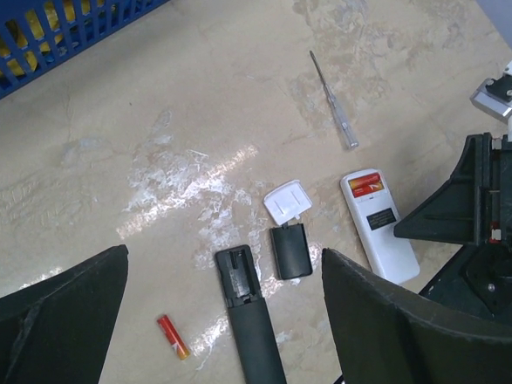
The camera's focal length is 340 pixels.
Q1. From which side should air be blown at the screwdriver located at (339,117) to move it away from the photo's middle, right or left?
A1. left

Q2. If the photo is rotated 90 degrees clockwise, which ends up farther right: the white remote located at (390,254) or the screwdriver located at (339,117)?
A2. the screwdriver

